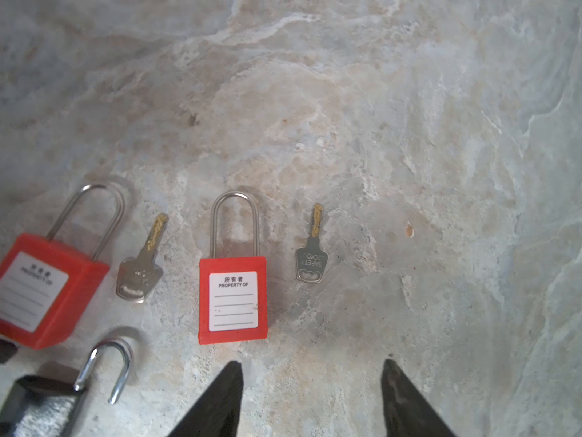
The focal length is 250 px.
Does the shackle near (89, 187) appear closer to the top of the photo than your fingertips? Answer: Yes.
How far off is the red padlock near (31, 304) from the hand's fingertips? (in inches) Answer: 5.8 inches in a straight line.
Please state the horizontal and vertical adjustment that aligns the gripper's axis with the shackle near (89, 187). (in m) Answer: Move the gripper 0.136 metres to the left and 0.042 metres up.
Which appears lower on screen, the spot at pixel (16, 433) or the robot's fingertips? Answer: In the frame, the spot at pixel (16, 433) appears lower than the robot's fingertips.
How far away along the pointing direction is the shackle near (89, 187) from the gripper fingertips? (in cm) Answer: Approx. 9.3 centimetres.
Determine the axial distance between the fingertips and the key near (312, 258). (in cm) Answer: About 8.7 centimetres.
